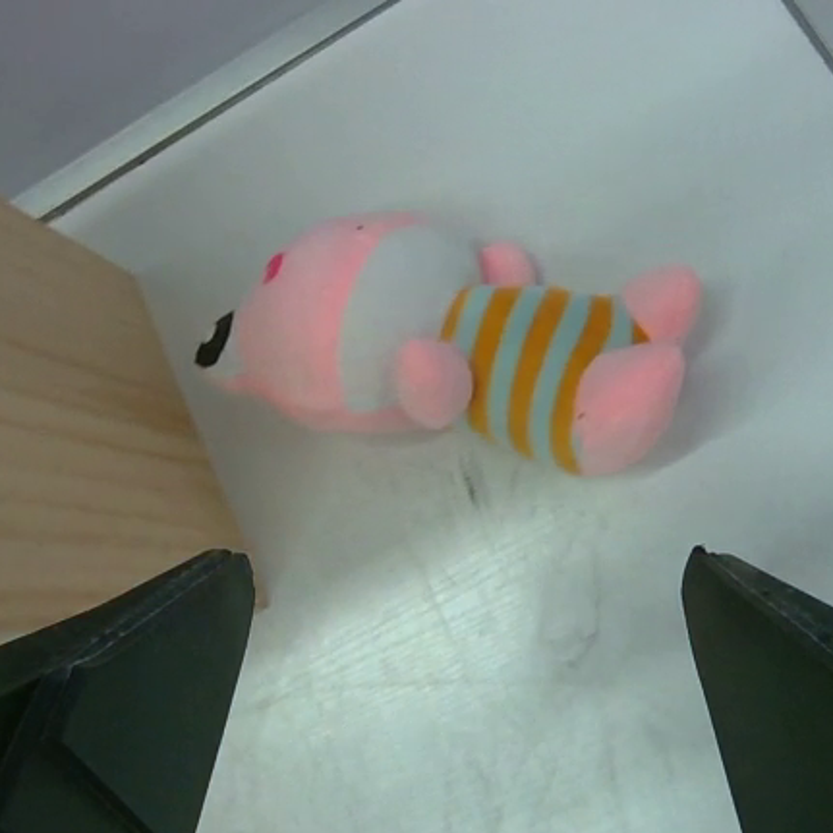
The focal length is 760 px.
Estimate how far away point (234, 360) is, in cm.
31.4
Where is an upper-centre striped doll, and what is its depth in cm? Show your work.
Position in the image: (501, 358)
Opposite edges: (247, 298), (680, 382)
Apparent size = sqrt((680 - 247)^2 + (382 - 298)^2) = 441 px
Real size: about 17.1 cm
Distance = focal length * real size / apparent size = 760 * 17.1 / 441 = 29.5 cm
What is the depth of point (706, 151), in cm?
35.2
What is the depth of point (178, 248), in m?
0.410
